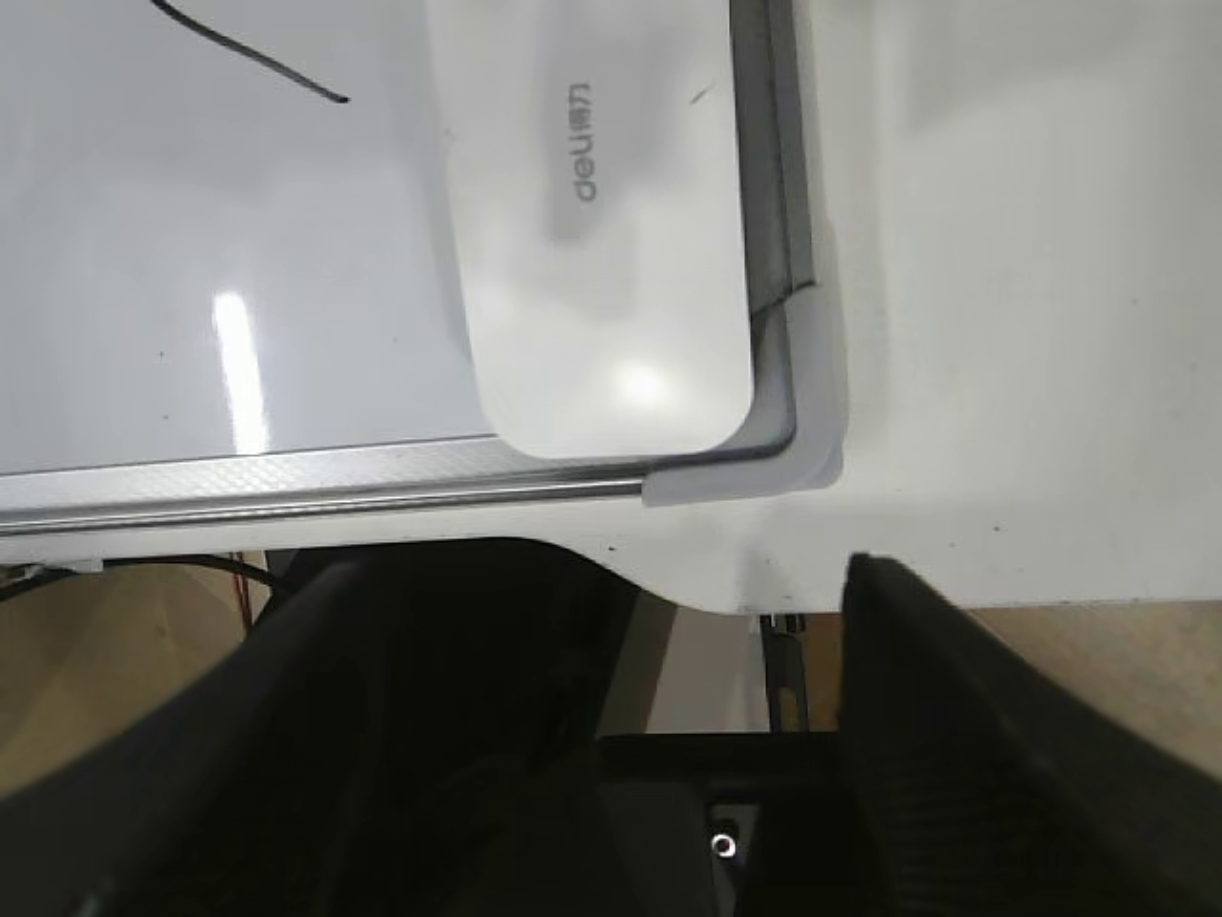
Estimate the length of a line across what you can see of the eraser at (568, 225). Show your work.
Actual size ≈ 5.9 cm
Edges: (455, 233), (739, 215)
Size in pixels = √((739 - 455)² + (233 - 215)²) = 285 px
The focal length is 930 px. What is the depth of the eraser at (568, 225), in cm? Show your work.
Depth = focal length × actual size / size in pixels = 930 × 5.9 / 285 = 19.3 cm
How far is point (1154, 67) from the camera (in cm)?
20.0
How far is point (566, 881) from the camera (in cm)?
27.3
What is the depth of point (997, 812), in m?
0.08
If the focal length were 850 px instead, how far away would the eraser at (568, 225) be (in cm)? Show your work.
Depth = focal length × actual size / size in pixels = 850 × 5.9 / 285 = 17.6 cm
